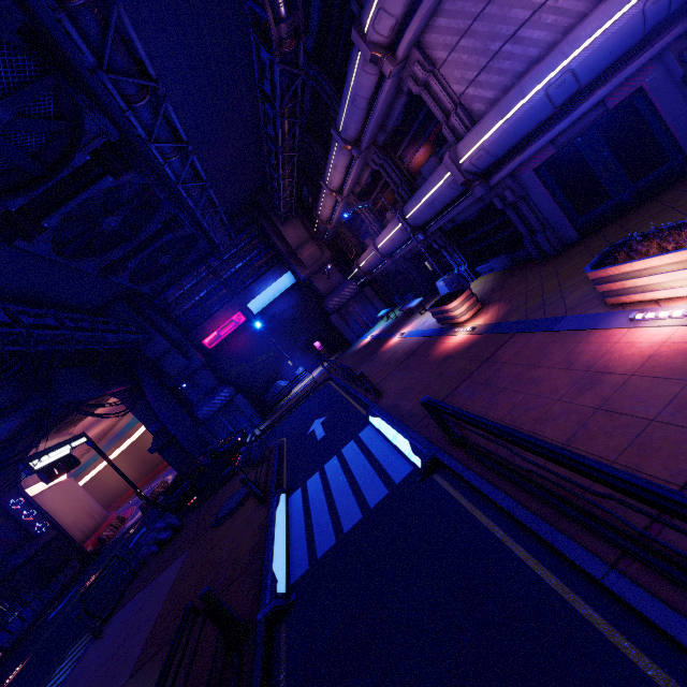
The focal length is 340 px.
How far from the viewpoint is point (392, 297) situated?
28.4 meters

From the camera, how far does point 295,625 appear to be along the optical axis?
5.59m

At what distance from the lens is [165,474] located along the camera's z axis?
2046 inches

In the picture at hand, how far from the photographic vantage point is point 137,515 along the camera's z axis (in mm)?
33375

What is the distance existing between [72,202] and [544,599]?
15.5 m

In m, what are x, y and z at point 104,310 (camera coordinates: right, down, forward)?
(-15.56, -2.13, 22.38)

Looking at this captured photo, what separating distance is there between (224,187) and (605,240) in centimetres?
1897

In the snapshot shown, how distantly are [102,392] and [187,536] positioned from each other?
40.4 feet

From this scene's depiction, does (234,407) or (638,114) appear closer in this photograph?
(638,114)

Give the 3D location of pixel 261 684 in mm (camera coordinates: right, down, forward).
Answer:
(-1158, 4806, 4844)

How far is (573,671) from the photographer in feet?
9.35

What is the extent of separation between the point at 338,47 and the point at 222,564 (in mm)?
18152

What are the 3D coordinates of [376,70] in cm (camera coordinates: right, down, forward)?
(106, -887, 1115)

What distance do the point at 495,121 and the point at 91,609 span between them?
975 inches

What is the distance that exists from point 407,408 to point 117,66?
1015 cm

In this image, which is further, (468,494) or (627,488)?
(468,494)

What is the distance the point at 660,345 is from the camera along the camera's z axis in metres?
4.86

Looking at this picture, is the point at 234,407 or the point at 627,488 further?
the point at 234,407

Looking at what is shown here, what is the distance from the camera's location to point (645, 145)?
30.3 ft

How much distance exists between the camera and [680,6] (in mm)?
7703

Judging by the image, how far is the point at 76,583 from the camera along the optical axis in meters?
25.0

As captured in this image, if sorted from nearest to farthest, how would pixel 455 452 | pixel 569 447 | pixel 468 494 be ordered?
pixel 569 447 < pixel 468 494 < pixel 455 452

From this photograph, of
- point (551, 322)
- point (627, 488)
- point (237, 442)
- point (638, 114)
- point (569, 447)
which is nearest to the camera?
point (627, 488)
